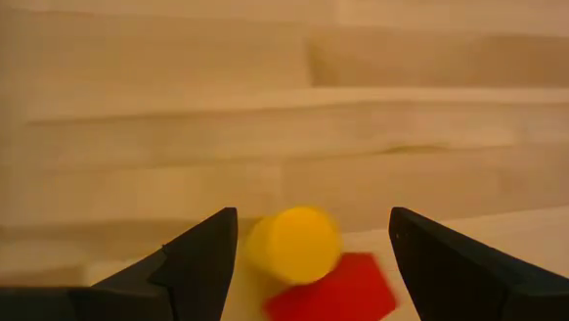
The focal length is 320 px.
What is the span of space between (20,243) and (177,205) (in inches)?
3.05

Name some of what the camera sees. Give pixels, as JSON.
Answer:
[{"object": "red block", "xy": [331, 301]}, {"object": "yellow block", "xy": [293, 245]}]

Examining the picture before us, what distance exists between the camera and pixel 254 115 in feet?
0.67

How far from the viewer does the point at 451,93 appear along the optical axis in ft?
0.82

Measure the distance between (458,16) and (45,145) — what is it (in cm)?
31.9

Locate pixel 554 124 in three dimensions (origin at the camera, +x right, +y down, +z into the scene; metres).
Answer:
(0.229, -0.030, 0.269)

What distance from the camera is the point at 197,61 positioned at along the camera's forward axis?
20.3 cm

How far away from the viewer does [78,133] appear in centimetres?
17.5

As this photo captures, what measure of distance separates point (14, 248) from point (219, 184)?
106mm

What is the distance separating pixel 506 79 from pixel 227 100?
0.773ft

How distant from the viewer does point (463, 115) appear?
249mm

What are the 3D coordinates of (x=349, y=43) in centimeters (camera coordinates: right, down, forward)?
(4.8, -8.7, 23.8)

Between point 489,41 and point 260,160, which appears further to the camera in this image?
point 489,41

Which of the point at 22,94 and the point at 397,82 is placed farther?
the point at 397,82

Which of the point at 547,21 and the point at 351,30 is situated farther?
the point at 547,21

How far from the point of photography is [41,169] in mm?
165

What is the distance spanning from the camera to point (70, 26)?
7.36 inches

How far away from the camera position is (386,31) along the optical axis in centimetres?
25.0
